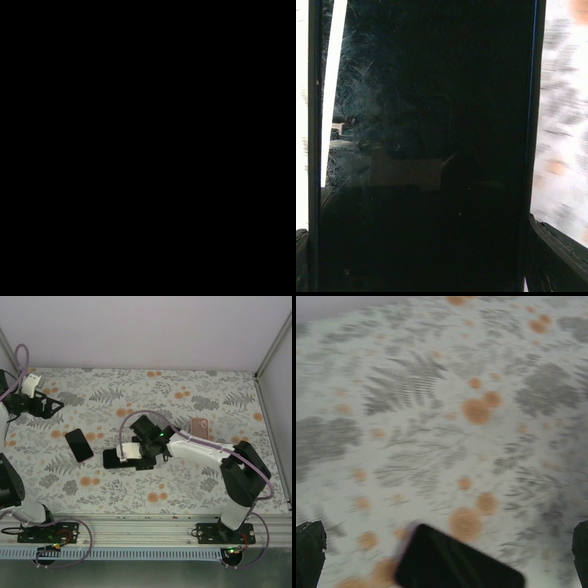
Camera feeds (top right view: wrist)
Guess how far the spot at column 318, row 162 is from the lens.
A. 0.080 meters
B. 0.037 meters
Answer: A
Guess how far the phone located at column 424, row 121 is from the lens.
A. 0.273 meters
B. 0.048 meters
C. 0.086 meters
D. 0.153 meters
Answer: C
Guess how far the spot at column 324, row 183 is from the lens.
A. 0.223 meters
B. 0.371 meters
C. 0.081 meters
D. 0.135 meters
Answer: C
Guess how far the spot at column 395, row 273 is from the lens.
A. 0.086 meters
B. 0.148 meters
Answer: A
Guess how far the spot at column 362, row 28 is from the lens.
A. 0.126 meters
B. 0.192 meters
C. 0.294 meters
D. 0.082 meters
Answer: D
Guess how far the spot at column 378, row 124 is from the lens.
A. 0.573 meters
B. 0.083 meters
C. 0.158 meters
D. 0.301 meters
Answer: B
